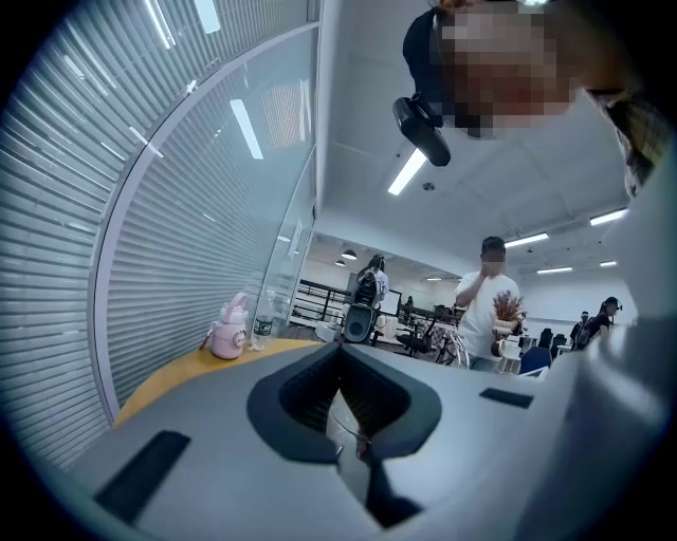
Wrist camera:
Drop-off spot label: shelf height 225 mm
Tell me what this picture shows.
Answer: A wide-angle view of a bright indoor room with several people, a glass partition with blinds, and bottles on a wooden table.
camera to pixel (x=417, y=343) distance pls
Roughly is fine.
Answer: 235 centimeters
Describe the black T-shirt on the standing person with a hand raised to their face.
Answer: That person's T-shirt is white, not black.
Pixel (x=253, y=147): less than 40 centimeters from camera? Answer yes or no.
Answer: No
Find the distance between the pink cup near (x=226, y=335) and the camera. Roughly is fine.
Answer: 40 centimeters
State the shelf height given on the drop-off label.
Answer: 225 mm
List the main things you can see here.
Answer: Pink bottle, clear bottle, table, blinds, people, ceiling lights
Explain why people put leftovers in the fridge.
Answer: The cold slows the growth of bacteria, so the food stays safe to eat for longer.
